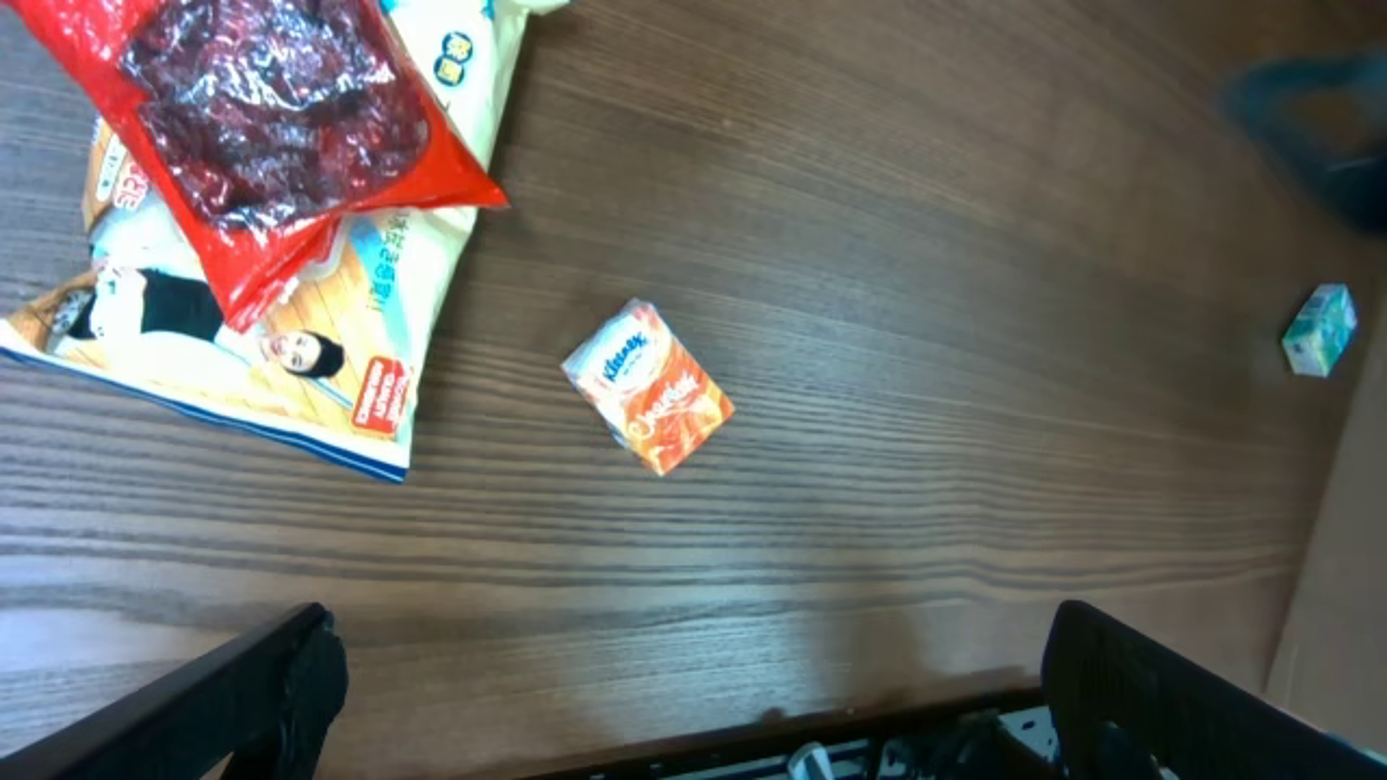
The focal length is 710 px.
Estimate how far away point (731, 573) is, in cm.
41.0
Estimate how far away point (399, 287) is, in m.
0.27
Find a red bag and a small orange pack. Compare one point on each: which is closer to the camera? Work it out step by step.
Red bag: at (263, 98), depth ≈ 22.1 cm
Small orange pack: at (633, 369), depth ≈ 32.7 cm
Compare the depths: 22.1 < 32.7
Closer: red bag
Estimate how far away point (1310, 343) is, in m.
0.64
